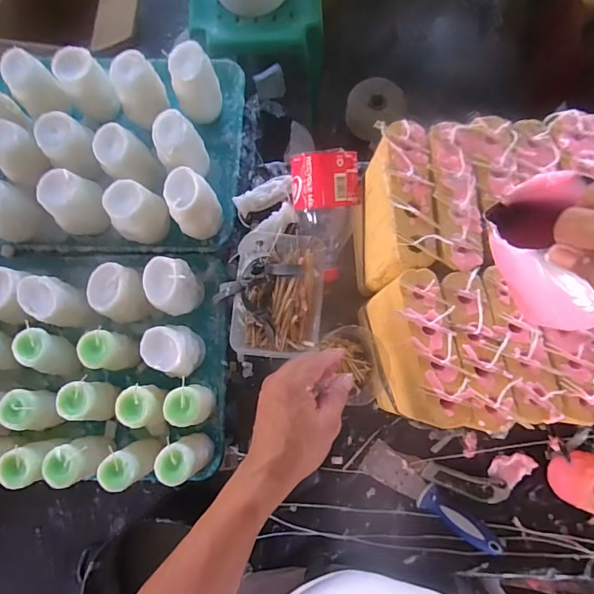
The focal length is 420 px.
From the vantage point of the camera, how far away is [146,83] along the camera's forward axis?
0.653 m

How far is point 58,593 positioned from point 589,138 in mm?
1795

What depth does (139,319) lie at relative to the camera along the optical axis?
0.664m

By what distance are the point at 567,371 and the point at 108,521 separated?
1.413 meters

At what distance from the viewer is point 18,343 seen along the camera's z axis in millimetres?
565

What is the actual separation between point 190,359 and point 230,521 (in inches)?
11.17

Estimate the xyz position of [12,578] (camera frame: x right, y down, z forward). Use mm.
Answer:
(-899, 889, 1285)

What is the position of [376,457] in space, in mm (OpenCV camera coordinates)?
(114, 232, 606)

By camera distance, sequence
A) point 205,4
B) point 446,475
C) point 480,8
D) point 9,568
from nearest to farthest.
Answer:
point 446,475 → point 205,4 → point 9,568 → point 480,8

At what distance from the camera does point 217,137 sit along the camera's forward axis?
73.6cm

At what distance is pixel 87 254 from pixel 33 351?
0.185m

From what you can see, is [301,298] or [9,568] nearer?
[301,298]

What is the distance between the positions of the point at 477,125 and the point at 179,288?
422 millimetres

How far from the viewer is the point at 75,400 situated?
0.556 meters

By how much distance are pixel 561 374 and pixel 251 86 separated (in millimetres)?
1488

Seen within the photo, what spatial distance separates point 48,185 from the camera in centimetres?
60.7

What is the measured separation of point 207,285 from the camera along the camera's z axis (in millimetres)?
691

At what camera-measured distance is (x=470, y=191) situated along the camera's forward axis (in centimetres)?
46.1

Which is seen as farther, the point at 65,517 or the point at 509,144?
the point at 65,517

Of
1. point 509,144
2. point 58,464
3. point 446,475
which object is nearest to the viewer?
point 509,144

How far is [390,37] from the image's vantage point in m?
1.577

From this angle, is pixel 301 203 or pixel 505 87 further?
pixel 505 87

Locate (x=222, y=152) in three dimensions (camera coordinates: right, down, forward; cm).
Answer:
(-12.9, -24.9, 73.5)
